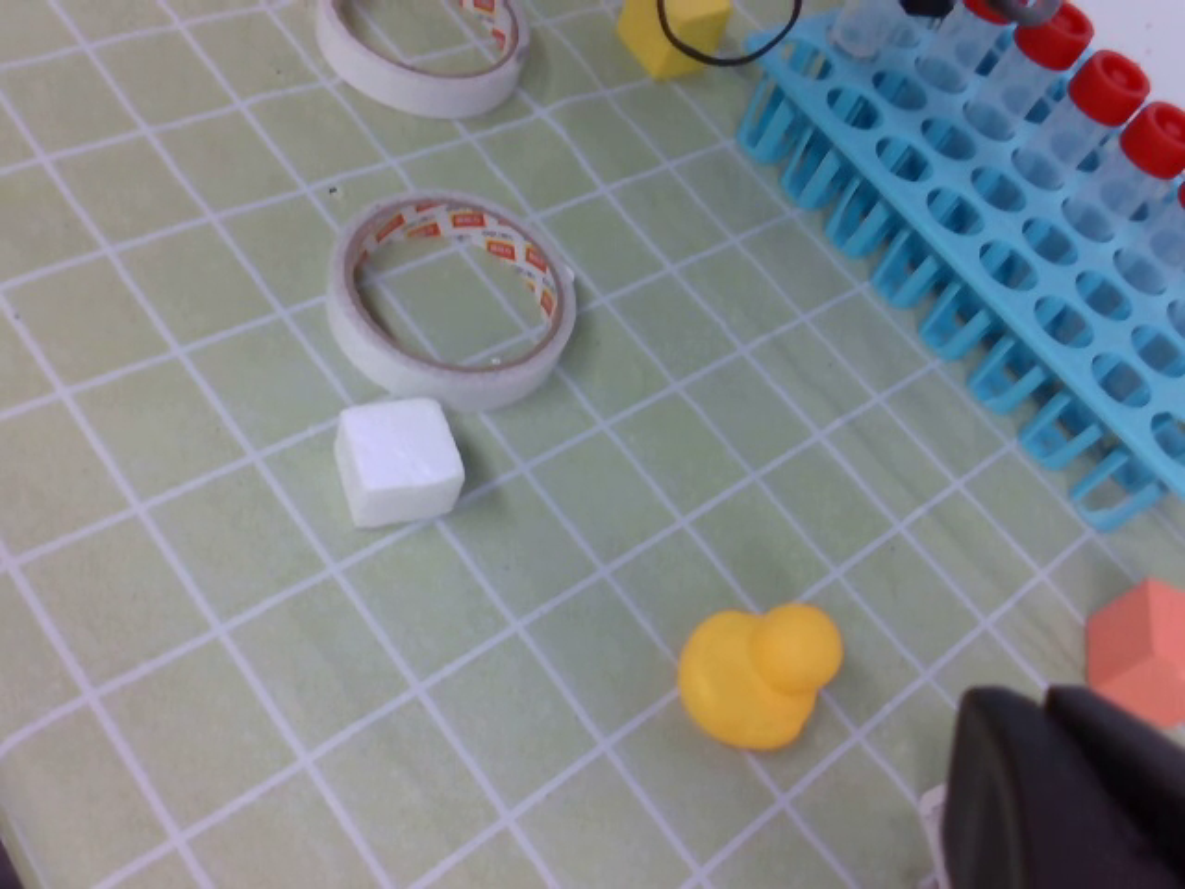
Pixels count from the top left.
If this photo were rotated 90 degrees counterclockwise, would the tape roll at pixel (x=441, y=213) end up above or below the duck? Below.
Which is safer from a crop that removes the bottom part of the photo, the duck or the tape roll? The tape roll.
Suppose a pointer is wrongly resting on the tape roll instead of the duck. To fix it, should it slide right or left in the picture? Right.
